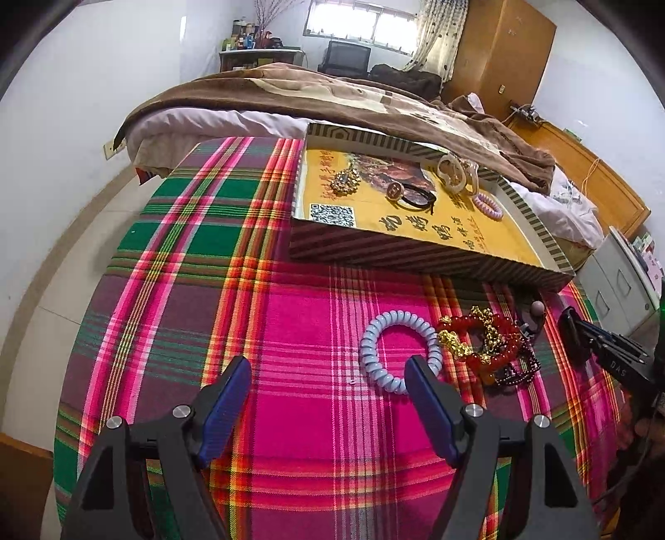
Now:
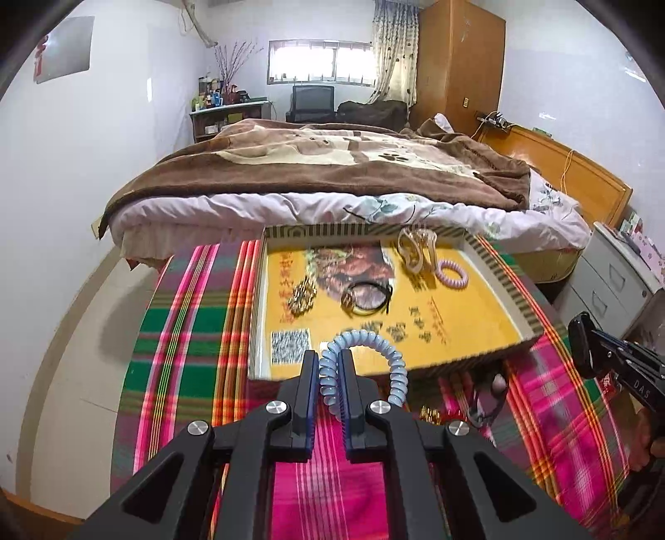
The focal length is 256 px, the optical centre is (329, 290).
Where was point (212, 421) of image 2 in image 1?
[225, 282]
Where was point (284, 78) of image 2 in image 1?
[321, 32]
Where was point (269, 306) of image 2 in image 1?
[308, 184]
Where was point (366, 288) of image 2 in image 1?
[409, 191]
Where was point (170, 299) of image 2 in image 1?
[193, 172]
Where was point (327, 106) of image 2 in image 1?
[360, 66]
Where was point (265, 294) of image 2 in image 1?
[304, 174]
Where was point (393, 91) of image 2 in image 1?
[430, 64]
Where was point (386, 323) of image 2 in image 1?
[431, 221]
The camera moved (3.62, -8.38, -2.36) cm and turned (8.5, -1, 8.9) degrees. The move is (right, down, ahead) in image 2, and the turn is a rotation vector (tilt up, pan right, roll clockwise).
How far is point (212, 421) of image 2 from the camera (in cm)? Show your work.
Same point in image 1: (225, 282)
Lens distortion: too large to triangulate
Depth ≈ 18.1 cm
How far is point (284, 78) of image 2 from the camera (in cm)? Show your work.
Same point in image 1: (321, 32)
Lens distortion: too large to triangulate
Depth ≈ 195.3 cm
